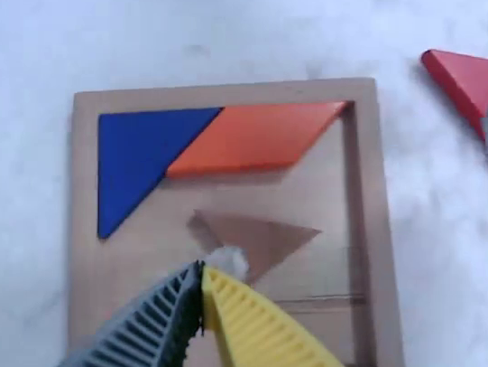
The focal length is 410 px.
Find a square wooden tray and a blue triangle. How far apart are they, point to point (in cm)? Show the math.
Square wooden tray: at (335, 285), depth ~ 15.6 cm
Blue triangle: at (140, 145), depth ~ 15.7 cm
Offset in the image plane ~ 9.2 cm
Depth offset = 15.7 - 15.6 = 0.1 cm
Total distance = sqrt(offset in the image plane**2 + depth offset**2) = sqrt(9.2**2 + 0.1**2) = 9.2 cm
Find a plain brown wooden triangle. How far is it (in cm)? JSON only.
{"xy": [266, 242], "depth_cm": 15.9}
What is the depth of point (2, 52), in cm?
17.2
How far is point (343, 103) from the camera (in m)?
0.16
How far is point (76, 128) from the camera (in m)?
0.16
